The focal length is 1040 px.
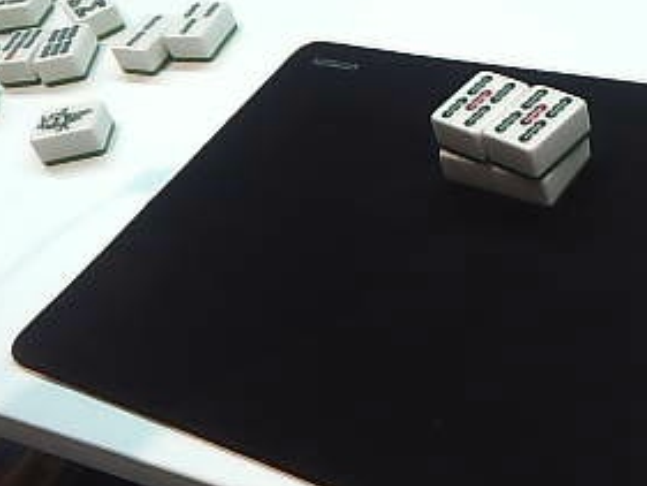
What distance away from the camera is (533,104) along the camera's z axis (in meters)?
0.511

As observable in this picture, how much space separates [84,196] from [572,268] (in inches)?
12.48

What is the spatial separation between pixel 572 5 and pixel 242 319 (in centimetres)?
29.6

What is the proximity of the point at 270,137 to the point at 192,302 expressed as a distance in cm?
13.4

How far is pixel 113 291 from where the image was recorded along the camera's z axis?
1.894ft

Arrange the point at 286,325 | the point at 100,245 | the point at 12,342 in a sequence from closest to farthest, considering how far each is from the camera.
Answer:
the point at 286,325, the point at 12,342, the point at 100,245

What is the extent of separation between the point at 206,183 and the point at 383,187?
11.6 centimetres

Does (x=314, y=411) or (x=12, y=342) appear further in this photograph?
(x=12, y=342)

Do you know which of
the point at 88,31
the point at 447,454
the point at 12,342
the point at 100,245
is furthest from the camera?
the point at 88,31

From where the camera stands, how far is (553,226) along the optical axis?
508 millimetres

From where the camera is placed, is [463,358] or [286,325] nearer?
[463,358]

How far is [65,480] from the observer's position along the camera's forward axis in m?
1.419

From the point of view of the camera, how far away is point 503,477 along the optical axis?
0.417m

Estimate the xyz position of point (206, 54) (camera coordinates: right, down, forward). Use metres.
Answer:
(-0.081, -0.131, 0.728)

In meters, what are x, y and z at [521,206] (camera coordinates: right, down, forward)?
(0.101, -0.019, 0.526)

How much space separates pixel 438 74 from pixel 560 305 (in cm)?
21.3

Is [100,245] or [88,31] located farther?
[88,31]

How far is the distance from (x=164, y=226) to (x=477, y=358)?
0.725 feet

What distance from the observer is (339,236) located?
1.814 ft

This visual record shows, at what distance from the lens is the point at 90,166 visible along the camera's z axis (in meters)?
0.679

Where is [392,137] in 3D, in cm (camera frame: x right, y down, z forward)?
(4.0, -6.1, 60.1)

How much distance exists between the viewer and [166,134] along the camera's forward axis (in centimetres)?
68.0

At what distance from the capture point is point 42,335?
0.570 m
